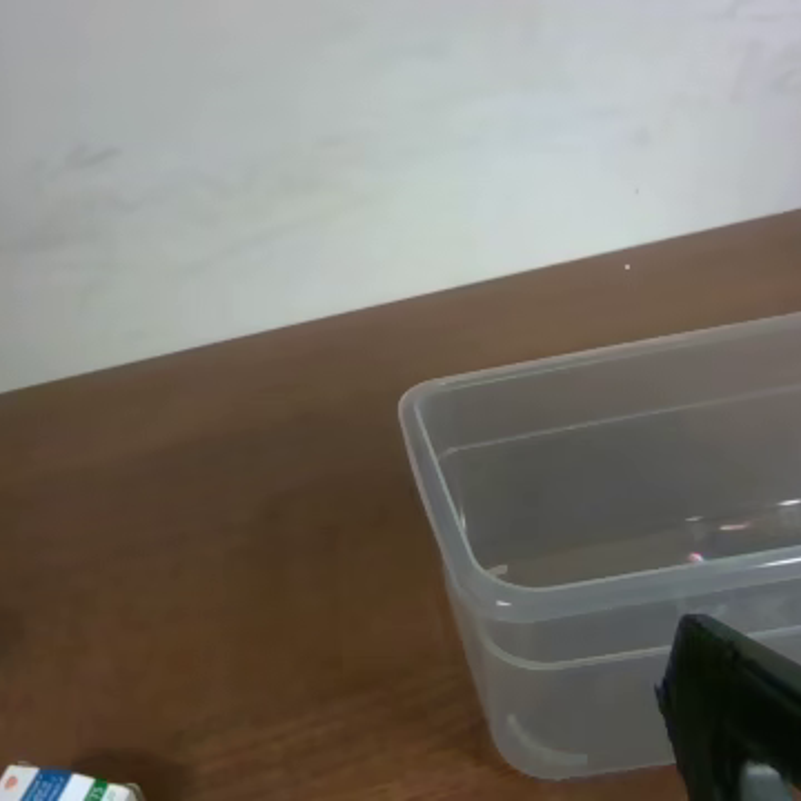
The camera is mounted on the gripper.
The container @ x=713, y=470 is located 300 millimetres from the end effector's fingertips.
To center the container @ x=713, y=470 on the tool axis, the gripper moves 181 millimetres right and 103 millimetres down.
